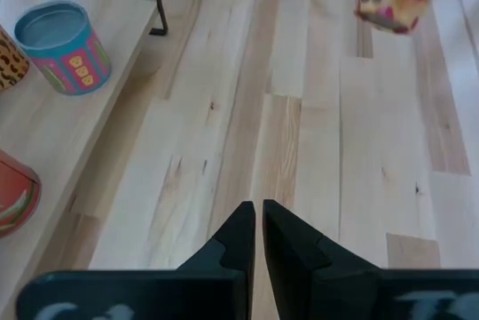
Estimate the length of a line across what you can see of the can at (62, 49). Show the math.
True span ≈ 6.1 cm
Edges: (34, 63), (95, 33)
Span in the image = √((95 - 34)² + (63 - 33)²) = 68 px
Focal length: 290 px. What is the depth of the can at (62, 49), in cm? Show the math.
Distance from the camera = focal length · true span / span in the image = 290 · 6.1 / 68 = 26.0 cm
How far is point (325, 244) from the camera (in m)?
0.070
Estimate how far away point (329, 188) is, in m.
0.289
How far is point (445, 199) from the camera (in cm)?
28.1
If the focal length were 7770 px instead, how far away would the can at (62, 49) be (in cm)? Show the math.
Distance from the camera = focal length · true span / span in the image = 7770 · 6.1 / 68 = 697.0 cm
